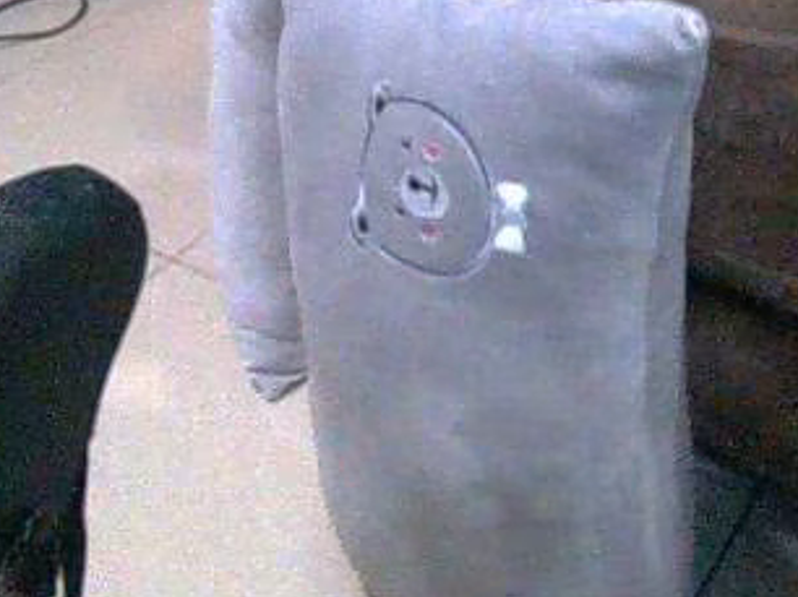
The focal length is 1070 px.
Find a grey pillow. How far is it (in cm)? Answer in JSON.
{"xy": [486, 311], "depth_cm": 45.4}
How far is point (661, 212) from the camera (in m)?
0.435
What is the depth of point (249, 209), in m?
0.803
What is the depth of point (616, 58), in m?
0.403
